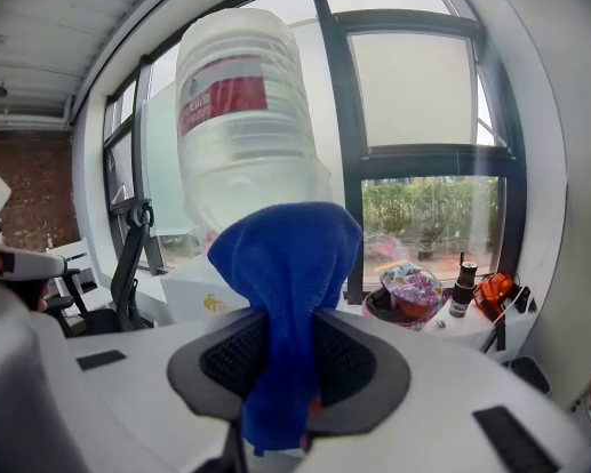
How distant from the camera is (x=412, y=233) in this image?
84.4 cm

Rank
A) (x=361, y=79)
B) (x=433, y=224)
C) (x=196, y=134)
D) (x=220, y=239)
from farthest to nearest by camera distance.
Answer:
1. (x=433, y=224)
2. (x=361, y=79)
3. (x=196, y=134)
4. (x=220, y=239)

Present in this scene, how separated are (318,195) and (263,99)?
169 millimetres

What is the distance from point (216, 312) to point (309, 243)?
0.204 m

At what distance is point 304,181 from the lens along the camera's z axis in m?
0.252

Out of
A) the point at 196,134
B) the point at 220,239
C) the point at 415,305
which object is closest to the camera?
the point at 220,239

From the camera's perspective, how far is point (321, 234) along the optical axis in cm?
10.4

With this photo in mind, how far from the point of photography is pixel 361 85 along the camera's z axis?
0.625m

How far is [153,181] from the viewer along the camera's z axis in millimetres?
1190

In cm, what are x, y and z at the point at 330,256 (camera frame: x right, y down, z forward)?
(2.1, 1.2, 10.3)

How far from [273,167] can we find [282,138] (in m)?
0.044

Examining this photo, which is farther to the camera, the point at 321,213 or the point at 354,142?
the point at 354,142

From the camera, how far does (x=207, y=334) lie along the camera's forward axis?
6.4 cm

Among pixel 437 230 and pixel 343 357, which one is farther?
pixel 437 230

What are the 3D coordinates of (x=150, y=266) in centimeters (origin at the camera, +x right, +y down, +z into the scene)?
(-134.1, 30.0, 131.1)

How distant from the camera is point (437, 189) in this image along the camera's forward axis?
724 millimetres

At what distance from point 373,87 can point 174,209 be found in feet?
5.080

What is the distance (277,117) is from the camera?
0.674 feet

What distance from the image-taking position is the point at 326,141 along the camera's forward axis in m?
0.718

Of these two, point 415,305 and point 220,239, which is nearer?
point 220,239

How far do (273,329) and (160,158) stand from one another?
1.646 metres

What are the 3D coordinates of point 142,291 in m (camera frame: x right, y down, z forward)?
(-1.164, 0.442, 1.032)

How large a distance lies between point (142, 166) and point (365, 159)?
1.742 meters
